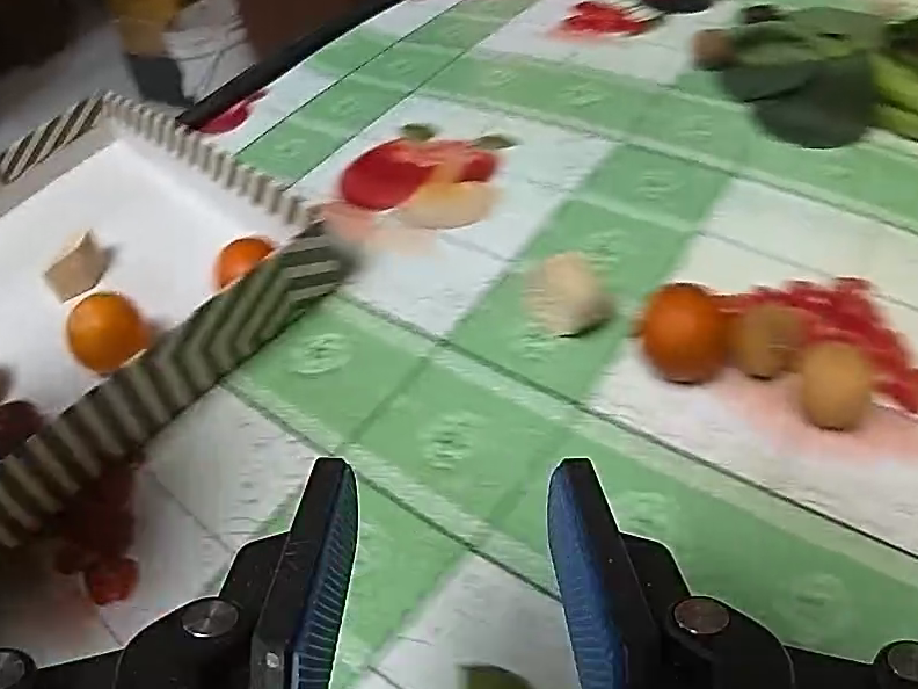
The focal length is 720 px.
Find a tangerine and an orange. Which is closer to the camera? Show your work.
Tangerine: pixel (682, 321), depth ~ 21.2 cm
Orange: pixel (109, 333), depth ~ 25.8 cm
Depths: 21.2 < 25.8
Answer: tangerine
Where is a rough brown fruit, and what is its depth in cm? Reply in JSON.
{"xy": [837, 375], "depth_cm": 19.1}
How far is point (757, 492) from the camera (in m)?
0.195
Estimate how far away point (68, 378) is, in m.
0.276
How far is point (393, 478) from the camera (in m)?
0.224
